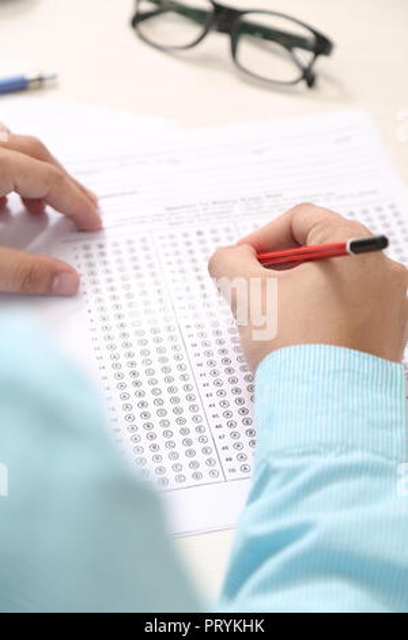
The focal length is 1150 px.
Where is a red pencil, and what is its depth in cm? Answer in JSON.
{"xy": [323, 251], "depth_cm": 66.3}
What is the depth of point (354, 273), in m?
0.663
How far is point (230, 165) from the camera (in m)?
0.811
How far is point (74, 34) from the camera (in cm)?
91.2
